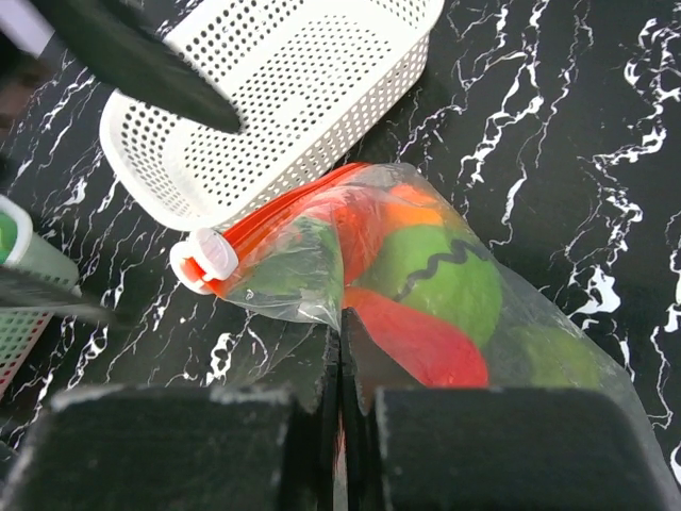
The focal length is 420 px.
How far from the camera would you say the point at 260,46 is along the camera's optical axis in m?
0.511

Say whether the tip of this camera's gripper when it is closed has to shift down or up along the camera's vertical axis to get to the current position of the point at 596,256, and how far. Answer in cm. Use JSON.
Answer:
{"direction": "up", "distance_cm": 2.3}

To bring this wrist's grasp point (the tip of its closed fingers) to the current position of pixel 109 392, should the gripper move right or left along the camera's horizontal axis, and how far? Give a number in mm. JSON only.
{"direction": "left", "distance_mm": 18}

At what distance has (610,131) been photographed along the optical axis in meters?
0.378

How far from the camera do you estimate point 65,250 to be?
514 mm

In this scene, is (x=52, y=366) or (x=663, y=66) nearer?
(x=663, y=66)

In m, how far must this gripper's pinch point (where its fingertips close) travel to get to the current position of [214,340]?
0.306

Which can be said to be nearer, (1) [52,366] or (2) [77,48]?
(2) [77,48]

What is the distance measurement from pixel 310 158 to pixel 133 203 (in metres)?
0.259

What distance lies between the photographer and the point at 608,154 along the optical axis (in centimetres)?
37.2

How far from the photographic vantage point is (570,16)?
426 mm

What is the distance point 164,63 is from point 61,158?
55.9cm

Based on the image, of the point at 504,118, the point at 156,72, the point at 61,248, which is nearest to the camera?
the point at 156,72

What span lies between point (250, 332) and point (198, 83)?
0.307m

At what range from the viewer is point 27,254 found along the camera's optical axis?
402mm

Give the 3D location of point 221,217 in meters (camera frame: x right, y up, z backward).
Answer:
(-0.106, 0.037, -0.360)

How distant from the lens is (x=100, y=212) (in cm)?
51.8

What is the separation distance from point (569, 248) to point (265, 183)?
26.7cm

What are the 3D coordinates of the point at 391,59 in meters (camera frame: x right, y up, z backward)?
(0.040, 0.175, -0.362)

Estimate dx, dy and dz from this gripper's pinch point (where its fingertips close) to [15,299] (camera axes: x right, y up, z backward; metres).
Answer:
(-0.091, 0.008, 0.033)

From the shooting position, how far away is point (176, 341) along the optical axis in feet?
1.416

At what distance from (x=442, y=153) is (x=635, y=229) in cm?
18.2

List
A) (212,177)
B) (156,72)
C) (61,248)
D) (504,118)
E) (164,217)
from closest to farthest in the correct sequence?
1. (156,72)
2. (164,217)
3. (504,118)
4. (212,177)
5. (61,248)

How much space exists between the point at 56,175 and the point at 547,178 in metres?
0.608

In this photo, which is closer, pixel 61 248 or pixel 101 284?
pixel 101 284

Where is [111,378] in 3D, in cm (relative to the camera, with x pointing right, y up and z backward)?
(-24.8, -12.6, -43.9)

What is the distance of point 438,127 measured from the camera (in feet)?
1.400
